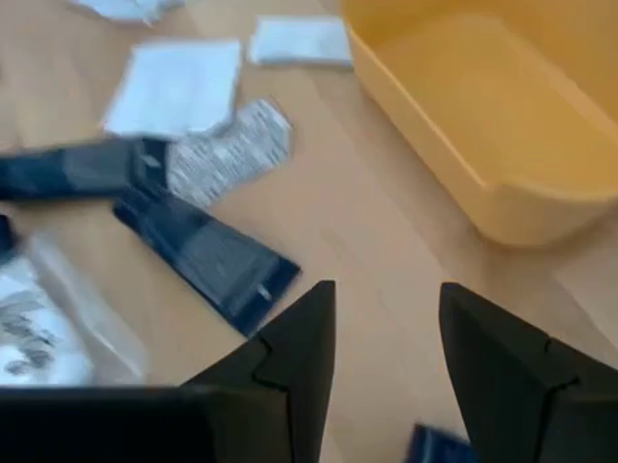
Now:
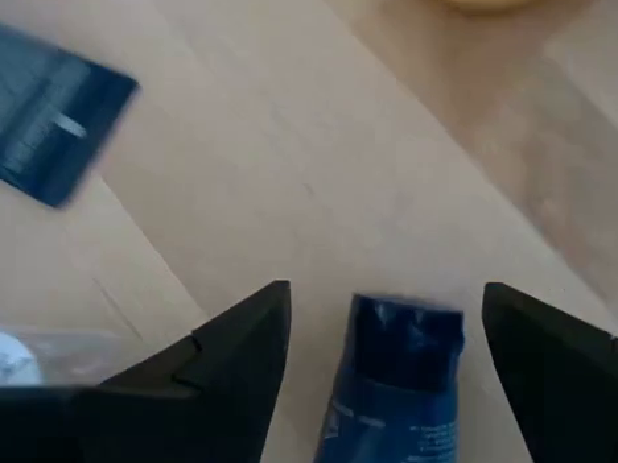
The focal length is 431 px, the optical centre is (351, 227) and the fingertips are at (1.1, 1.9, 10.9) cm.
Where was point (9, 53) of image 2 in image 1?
[243, 251]
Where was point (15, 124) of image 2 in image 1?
[238, 290]
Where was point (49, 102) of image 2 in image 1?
[256, 278]
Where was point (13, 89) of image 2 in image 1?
[240, 271]
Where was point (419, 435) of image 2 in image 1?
out of view
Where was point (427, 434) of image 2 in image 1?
out of view
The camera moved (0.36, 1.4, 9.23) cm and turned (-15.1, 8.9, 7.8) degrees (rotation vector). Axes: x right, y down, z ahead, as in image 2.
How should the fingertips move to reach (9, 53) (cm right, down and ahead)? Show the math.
Match in image 1: (243, 251)
Lens distortion: small
Corrected for the turn = (243, 251) rotated by (15.1, -8.9, -7.8) degrees = (162, 155)
Parallax in x = 162 - 9 = 153 px
Pixels from centre = 162 - 351 = -189 px
Depth = (focal length * move right - pixels from centre * move ahead) / parallax = (431 * 0.36 - (-189) * 9.23) / 153 = (155.16 - (-1744.47)) / 153 = 1899.63 / 153 = 12.4 cm
Right of the camera ≈ -10.0 cm
Down from the camera ≈ -5.1 cm
From the fingertips = (right, down, depth) - fingertips = (-10.0, -5.1, 12.4) - (1.1, 1.9, 10.9) = (-11.1, -7.0, 1.5) cm
Between the fingers? no
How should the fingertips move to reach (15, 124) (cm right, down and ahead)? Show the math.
Match in image 1: (238, 290)
Lens distortion: small
Corrected for the turn = (238, 290) rotated by (15.1, -8.9, -7.8) degrees = (166, 196)
Parallax in x = 166 - 15 = 151 px
Pixels from centre = 166 - 351 = -185 px
Depth = (focal length * move right - pixels from centre * move ahead) / parallax = (431 * 0.36 - (-185) * 9.23) / 151 = (155.16 - (-1707.55)) / 151 = 1862.71 / 151 = 12.3 cm
Right of the camera = (x - centre x) * depth / focal length = (15 - 351) * 12.3 / 431 = -9.6 cm
Down from the camera = (y - centre y) * depth / focal length = (124 - 227) * 12.3 / 431 = -2.9 cm
From the fingertips = (right, down, depth) - fingertips = (-9.6, -2.9, 12.3) - (1.1, 1.9, 10.9) = (-10.7, -4.8, 1.4) cm
Between the fingers? no
